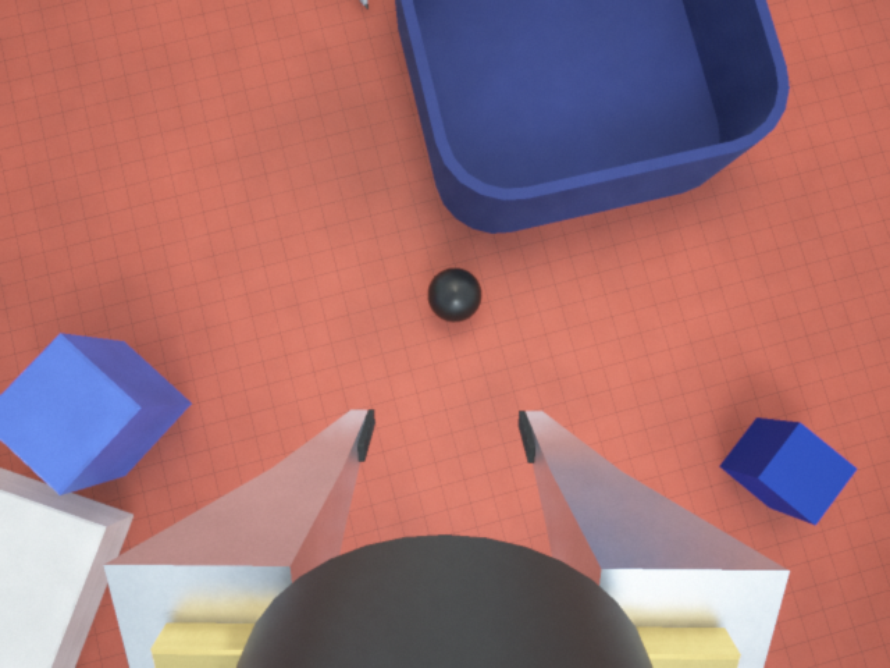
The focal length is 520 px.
Given the gripper's current pointing direction, how far ahead of the fingertips is the ball?
0.076 m.

Move the end effector until it points at the box at (52,569) — how far in each direction, sideways and vertical?
0.171 m left; 0.089 m down.

If the gripper were to line up with the tray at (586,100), would it shift left or right?
Right.

The spot at pixel (385,82) and the cube at (86,411), which one is more close to the robot fingers?
The cube at (86,411).

How long is a straight line from the fingertips to the block at (789,468)?
0.162 m.

